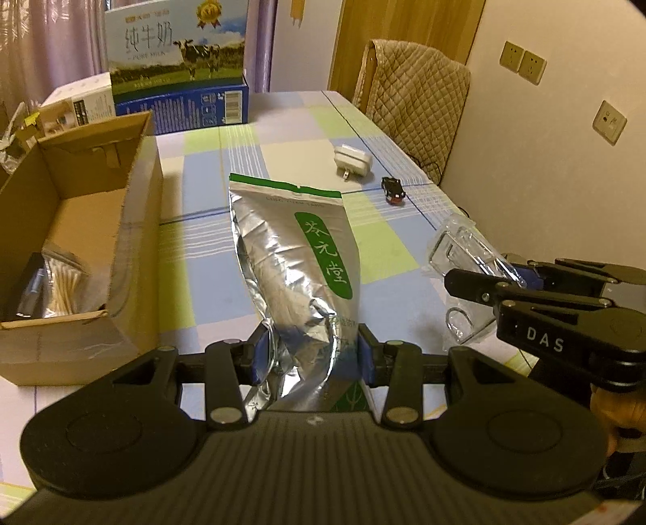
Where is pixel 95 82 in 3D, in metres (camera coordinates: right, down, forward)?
(-0.463, -0.366, 0.428)

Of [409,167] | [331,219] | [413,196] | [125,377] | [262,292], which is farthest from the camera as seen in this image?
[409,167]

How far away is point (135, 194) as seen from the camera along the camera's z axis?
0.854ft

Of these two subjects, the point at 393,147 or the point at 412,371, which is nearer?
the point at 412,371

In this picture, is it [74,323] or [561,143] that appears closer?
[74,323]

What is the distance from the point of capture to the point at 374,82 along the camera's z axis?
0.743 m

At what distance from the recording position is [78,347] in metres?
0.171

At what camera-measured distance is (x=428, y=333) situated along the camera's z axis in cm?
32.8

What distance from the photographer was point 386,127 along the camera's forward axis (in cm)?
84.6

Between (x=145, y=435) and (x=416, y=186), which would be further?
(x=416, y=186)

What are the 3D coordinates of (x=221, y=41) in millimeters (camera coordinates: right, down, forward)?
(-174, -400, 439)

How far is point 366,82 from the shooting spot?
29.81 inches

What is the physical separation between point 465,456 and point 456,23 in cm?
110.6

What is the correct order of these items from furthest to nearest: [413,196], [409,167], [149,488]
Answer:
[409,167]
[413,196]
[149,488]

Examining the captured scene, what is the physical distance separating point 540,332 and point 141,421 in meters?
0.144

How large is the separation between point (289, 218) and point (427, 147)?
0.978 meters

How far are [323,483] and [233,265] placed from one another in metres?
0.336

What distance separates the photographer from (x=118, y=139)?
0.355 meters

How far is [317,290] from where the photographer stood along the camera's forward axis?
0.128 metres

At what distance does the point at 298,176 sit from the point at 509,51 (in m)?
0.827

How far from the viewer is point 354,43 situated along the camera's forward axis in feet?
2.261

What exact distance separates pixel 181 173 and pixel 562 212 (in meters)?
0.951

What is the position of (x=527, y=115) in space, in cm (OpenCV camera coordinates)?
(63.9, -42.3, 66.7)
